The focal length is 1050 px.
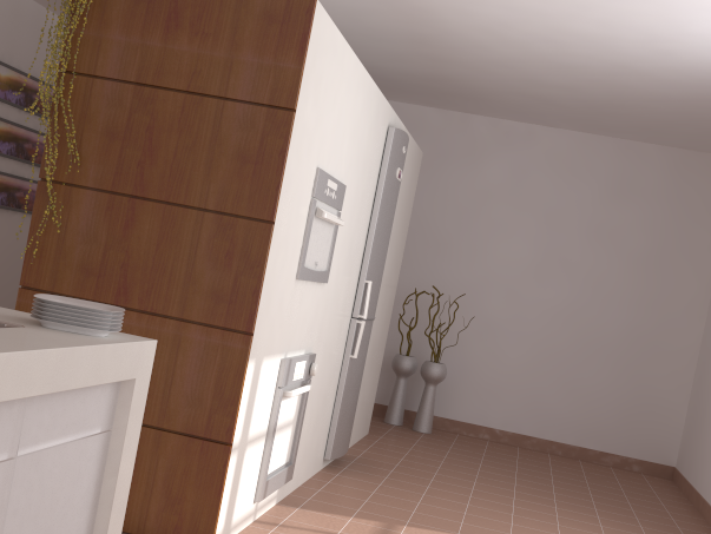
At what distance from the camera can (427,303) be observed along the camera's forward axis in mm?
8311

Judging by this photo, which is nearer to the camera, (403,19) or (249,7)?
(249,7)

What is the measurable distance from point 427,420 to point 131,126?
4613 mm

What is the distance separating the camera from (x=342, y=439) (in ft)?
19.0

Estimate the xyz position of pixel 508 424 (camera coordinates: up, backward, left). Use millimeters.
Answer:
(-1242, -8171, -1205)

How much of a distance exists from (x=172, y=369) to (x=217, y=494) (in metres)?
0.47

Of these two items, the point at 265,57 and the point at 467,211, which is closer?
the point at 265,57

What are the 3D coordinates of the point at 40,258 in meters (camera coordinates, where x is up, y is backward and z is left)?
(0.03, -3.83, 1.15)

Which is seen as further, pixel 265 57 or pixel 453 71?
pixel 453 71

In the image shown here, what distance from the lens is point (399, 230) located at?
6.87m

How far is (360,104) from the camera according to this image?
4814 mm

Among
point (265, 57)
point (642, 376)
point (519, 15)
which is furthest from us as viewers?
point (642, 376)

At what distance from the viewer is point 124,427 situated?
2730mm

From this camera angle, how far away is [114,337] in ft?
8.81

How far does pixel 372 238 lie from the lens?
18.6ft

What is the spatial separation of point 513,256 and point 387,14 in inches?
117

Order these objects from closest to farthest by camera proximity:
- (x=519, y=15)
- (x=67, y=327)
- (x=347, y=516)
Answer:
1. (x=67, y=327)
2. (x=347, y=516)
3. (x=519, y=15)

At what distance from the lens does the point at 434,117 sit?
836cm

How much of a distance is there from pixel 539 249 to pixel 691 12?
143 inches

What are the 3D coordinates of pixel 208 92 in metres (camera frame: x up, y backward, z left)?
(0.62, -3.75, 0.52)

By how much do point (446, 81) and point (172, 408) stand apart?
416 centimetres

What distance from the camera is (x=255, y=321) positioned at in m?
3.69

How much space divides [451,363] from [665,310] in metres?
1.70
